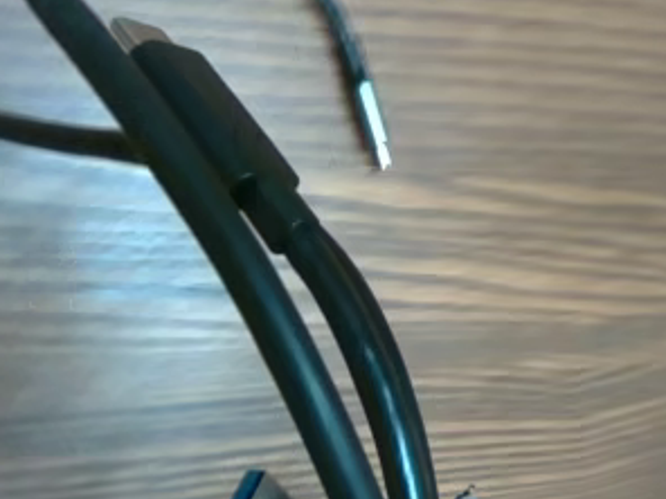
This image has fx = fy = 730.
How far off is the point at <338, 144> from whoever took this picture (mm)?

I'd estimate 247mm.

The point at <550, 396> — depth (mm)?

269mm or so.

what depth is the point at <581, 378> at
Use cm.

Somewhere near 27.6cm.

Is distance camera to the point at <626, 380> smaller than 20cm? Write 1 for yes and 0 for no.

0

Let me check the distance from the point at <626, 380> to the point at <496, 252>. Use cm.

approx 8.1cm

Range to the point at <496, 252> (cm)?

Close to 26.6cm.

